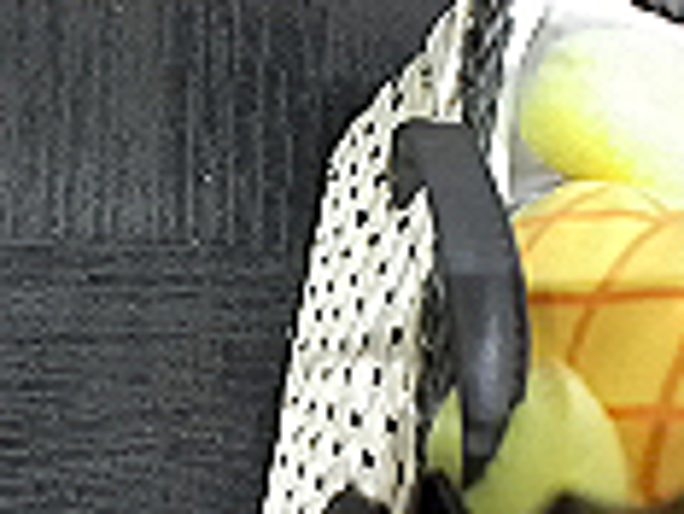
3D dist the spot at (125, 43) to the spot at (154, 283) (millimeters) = 134
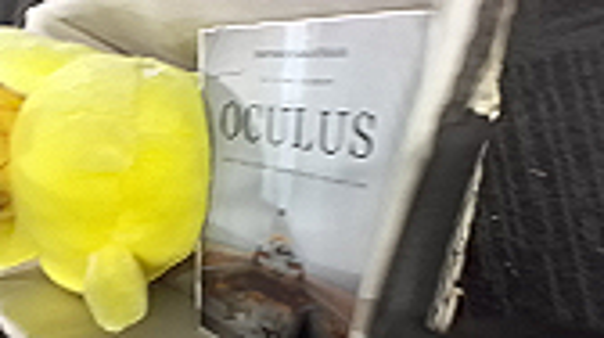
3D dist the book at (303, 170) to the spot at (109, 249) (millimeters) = 148
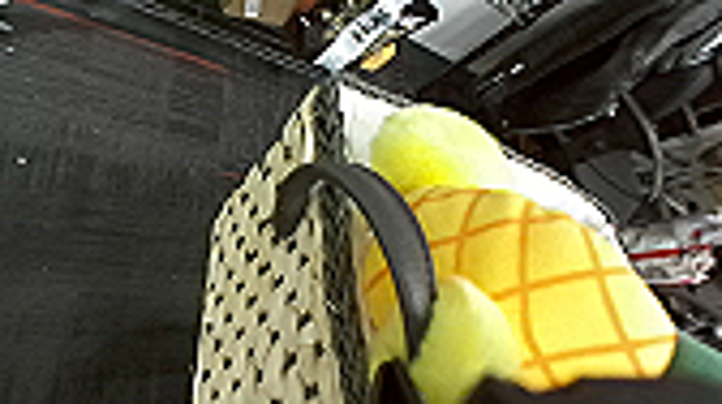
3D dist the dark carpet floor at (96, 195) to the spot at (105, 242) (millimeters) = 37
